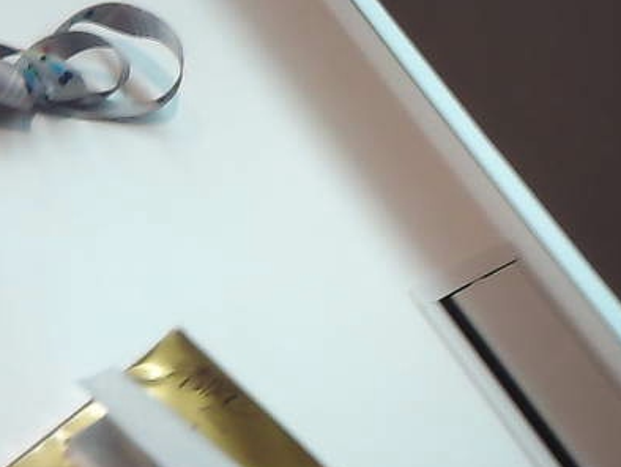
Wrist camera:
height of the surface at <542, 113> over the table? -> 6.3 centimeters.
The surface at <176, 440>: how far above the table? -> 8.1 centimeters.
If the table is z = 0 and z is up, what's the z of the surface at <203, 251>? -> 0.0 centimeters.
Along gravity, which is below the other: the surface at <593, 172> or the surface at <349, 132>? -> The surface at <349, 132>.
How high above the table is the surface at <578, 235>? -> 2.8 centimeters.
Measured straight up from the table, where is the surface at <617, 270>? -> 3.4 centimeters.
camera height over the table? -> 23.6 centimeters.
